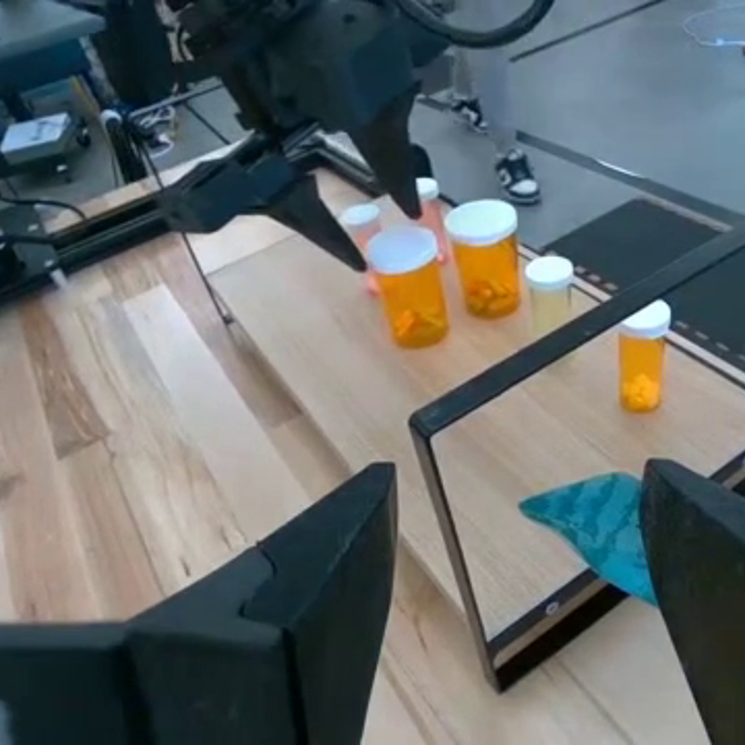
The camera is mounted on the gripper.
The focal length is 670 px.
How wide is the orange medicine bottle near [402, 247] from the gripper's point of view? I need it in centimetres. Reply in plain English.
In reality, the orange medicine bottle near [402, 247] is 3.7 centimetres wide.
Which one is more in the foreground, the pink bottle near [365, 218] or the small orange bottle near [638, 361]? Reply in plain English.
Measured from the camera, the closer of the pink bottle near [365, 218] and the small orange bottle near [638, 361] is the small orange bottle.
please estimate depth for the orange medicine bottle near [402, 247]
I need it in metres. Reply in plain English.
The orange medicine bottle near [402, 247] has a depth from the camera of 0.402 metres.
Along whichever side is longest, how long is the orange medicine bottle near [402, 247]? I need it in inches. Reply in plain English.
Along its longest axis, the orange medicine bottle near [402, 247] measures 3.0 inches.
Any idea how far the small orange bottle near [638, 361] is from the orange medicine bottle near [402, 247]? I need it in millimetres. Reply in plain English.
A string stretched from the small orange bottle near [638, 361] to the orange medicine bottle near [402, 247] would measure 154 millimetres.
